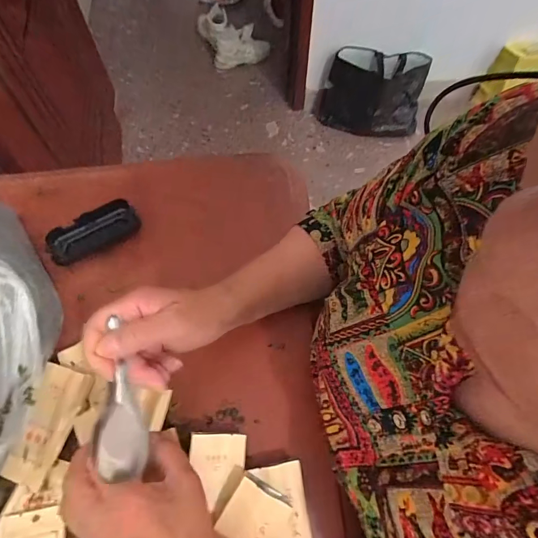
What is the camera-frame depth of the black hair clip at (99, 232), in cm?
48.3
